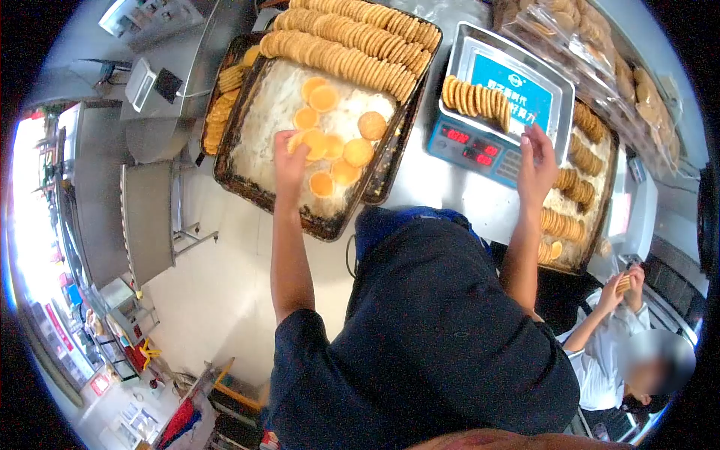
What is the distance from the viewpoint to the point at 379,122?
49.4 centimetres

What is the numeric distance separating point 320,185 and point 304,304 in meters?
0.28

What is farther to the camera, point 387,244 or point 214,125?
point 214,125

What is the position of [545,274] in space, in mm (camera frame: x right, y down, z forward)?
(614, 181, 583)

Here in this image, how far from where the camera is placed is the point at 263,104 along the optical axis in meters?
0.52

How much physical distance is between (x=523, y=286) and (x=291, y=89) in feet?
2.28

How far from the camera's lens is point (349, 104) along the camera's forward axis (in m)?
0.50

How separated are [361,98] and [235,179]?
15.68 inches

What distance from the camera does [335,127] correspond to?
0.52m

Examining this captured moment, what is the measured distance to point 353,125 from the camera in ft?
1.68

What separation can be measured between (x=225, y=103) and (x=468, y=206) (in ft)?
2.49

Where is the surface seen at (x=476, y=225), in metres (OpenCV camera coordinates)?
(0.344, 0.013, 0.636)

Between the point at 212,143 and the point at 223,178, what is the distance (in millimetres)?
123

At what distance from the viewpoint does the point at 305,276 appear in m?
0.46

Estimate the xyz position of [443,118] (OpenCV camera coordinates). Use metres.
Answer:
(0.192, -0.242, 0.485)

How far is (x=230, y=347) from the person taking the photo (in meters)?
2.15

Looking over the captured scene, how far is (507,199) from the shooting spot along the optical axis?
2.011ft

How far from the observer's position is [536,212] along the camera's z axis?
333 mm

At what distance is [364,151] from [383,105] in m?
0.12
